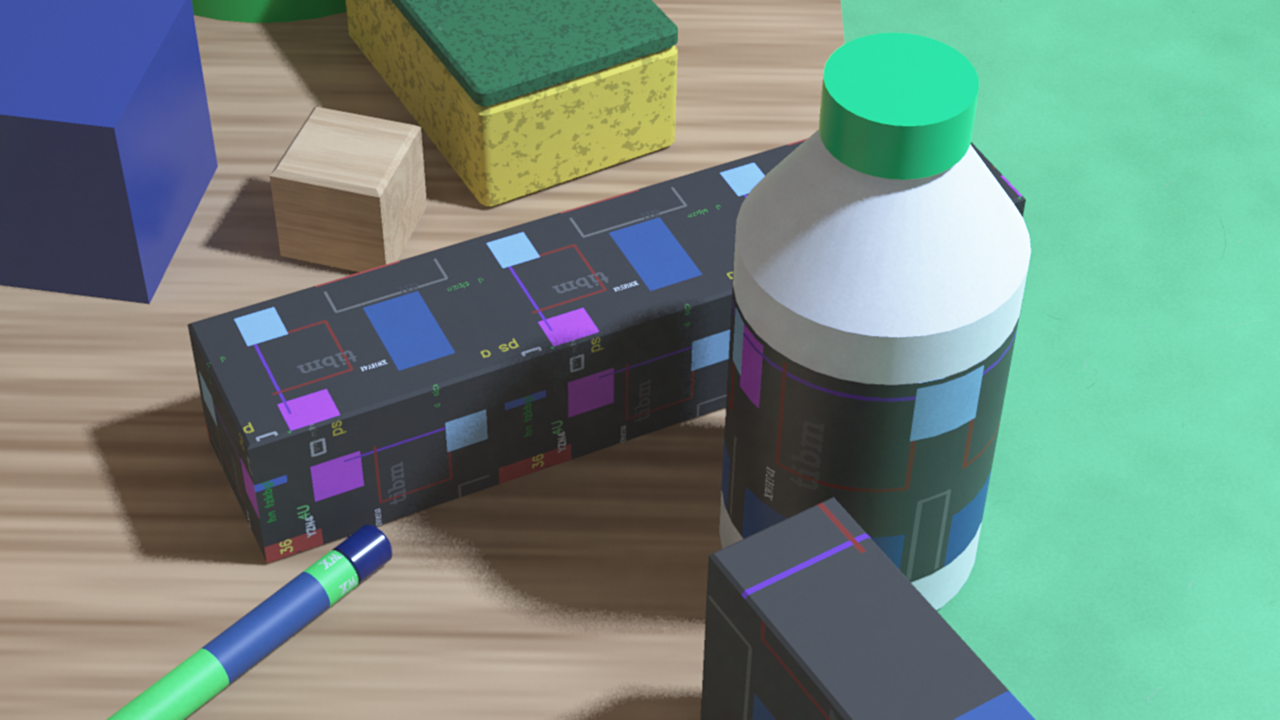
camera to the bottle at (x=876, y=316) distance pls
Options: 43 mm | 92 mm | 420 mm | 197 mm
420 mm
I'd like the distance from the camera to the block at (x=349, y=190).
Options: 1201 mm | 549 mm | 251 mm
549 mm
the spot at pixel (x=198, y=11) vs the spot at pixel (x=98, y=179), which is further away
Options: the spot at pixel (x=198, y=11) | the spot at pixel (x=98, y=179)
the spot at pixel (x=198, y=11)
